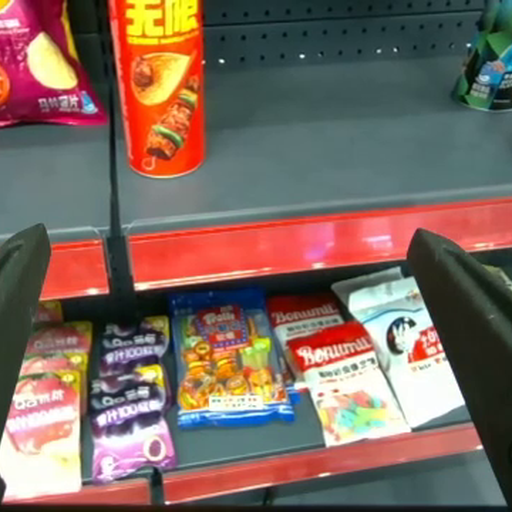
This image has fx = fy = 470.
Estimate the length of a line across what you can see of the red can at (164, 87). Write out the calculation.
Real span ≈ 6.3 cm
Edge pixels: (120, 89), (204, 86)
Span in the image = √((204 - 120)² + (89 - 86)²) = 84 px
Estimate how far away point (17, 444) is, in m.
0.61
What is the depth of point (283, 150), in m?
0.42
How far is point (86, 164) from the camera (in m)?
0.41
